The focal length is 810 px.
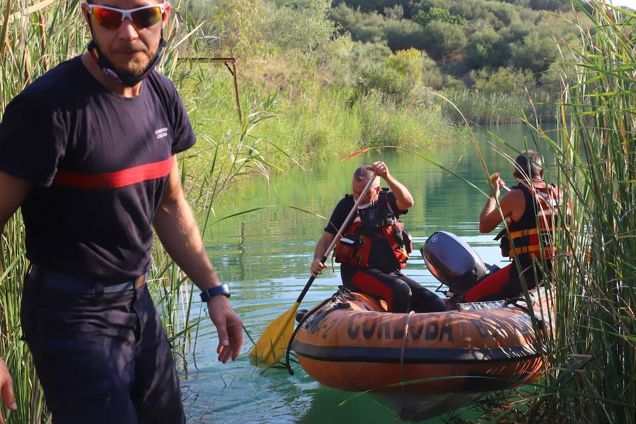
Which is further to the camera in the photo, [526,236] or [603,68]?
[526,236]

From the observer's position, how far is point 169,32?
12.2 feet

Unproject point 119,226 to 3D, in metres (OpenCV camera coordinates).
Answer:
(-0.53, 0.04, 2.18)

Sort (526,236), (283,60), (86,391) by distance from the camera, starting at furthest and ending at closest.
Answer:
(283,60)
(526,236)
(86,391)

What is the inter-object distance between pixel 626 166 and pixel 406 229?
24.8 ft

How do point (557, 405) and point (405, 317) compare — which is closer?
point (557, 405)

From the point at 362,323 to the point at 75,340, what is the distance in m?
2.27

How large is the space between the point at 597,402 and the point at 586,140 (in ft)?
2.86

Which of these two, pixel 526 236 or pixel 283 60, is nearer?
pixel 526 236

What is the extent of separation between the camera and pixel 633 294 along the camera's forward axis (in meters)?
2.40

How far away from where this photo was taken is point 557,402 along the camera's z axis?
3.02 meters

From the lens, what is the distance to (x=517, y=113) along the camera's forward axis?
3650 millimetres

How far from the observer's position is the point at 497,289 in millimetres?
5267

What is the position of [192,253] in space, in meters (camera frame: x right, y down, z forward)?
(-0.40, 0.13, 2.62)

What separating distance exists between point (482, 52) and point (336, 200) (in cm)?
3770

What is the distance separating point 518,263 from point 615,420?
2.63 ft

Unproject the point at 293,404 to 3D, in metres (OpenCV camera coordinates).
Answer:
(-0.15, 1.18, 4.94)

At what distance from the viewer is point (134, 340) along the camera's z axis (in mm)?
2277

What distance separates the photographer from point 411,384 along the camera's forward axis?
3780 millimetres

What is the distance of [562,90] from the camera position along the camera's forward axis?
294 centimetres

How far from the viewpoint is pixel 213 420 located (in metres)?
4.60

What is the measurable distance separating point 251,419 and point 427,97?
24.4 m

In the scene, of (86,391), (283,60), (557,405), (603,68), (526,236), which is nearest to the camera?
(86,391)
